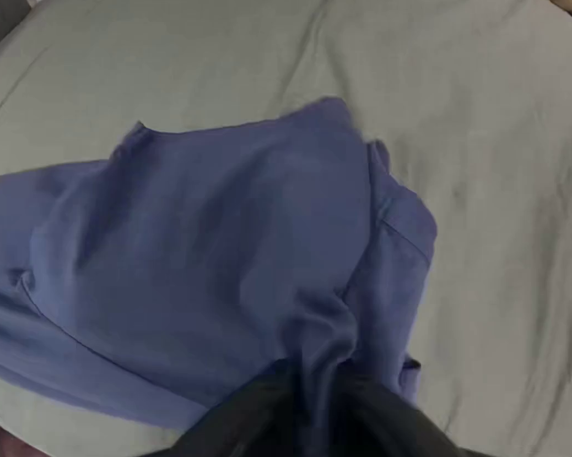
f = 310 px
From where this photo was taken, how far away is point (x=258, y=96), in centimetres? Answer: About 23.4 centimetres.
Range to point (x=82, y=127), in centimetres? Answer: I'd say 25.7 centimetres.
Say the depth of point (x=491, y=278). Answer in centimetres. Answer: Looks like 15.3 centimetres.
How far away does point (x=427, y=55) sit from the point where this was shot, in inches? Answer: Estimated at 9.5 inches.
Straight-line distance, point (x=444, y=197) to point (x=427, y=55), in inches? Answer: 6.2 inches
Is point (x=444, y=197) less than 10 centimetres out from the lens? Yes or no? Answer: no
